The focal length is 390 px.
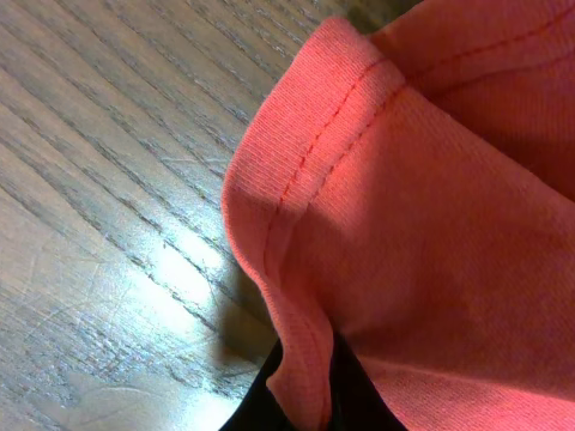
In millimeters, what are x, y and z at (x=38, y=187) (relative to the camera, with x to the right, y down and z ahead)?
(-59, -7, 96)

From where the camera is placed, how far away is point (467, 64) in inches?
3.39

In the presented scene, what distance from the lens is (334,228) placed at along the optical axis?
94 millimetres

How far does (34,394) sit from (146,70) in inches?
3.48

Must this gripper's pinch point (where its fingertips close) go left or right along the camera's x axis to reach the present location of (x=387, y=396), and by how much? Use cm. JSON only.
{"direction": "right", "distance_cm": 2.2}

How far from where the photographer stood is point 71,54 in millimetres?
91

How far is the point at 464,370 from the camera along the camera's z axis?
98mm

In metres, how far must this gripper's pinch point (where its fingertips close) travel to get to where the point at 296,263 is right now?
0.022

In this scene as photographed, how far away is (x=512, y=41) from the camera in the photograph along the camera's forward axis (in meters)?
0.083

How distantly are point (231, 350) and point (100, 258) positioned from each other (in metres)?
0.040

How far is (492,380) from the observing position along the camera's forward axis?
98 millimetres

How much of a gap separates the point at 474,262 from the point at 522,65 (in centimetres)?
4.7

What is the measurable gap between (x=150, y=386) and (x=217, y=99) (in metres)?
0.075

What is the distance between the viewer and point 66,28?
0.090 metres

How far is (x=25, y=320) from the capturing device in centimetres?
10.2

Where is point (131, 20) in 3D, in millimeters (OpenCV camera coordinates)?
(-35, -43, 89)

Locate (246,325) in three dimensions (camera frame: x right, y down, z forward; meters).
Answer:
(-0.010, 0.028, 0.099)

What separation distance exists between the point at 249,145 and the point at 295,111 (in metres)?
0.013

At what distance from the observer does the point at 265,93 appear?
0.089m

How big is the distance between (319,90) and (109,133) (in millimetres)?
50

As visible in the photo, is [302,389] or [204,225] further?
[204,225]

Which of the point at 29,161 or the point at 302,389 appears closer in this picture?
the point at 302,389

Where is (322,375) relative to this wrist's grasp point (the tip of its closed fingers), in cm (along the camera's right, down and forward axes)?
(0.2, -0.2, -1.9)
